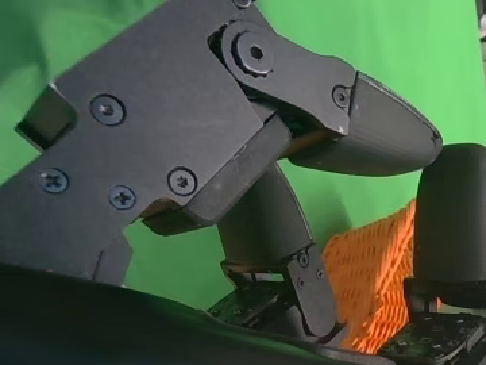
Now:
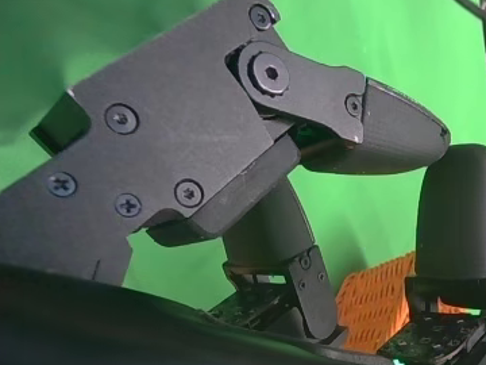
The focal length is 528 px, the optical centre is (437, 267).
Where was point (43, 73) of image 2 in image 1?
[18, 29]
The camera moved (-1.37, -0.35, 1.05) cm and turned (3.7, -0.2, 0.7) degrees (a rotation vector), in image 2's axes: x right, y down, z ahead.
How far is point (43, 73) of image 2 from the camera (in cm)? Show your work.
Same point in image 1: (18, 29)
Lens distortion: too large to triangulate
Estimated depth ≈ 22.7 cm
